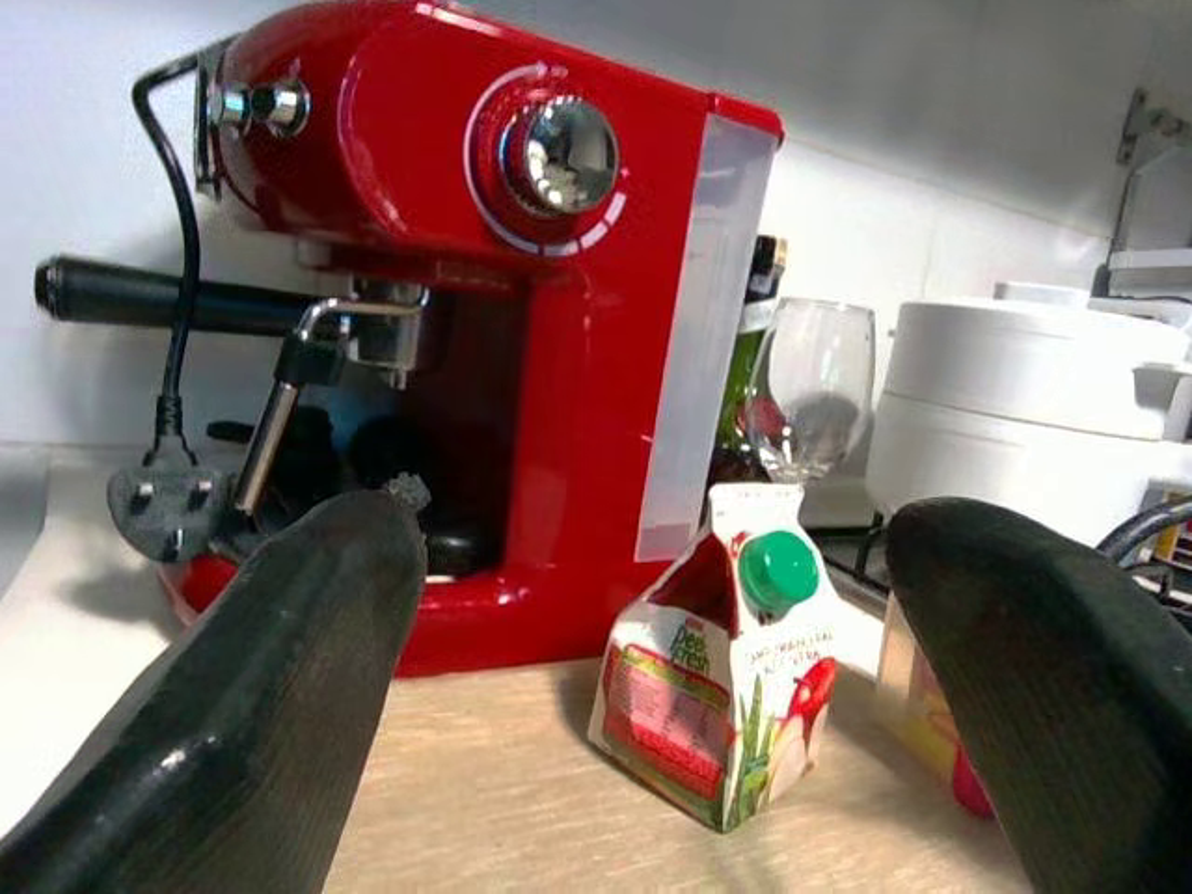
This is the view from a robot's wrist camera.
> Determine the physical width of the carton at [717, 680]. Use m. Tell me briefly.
That'd be about 0.084 m.
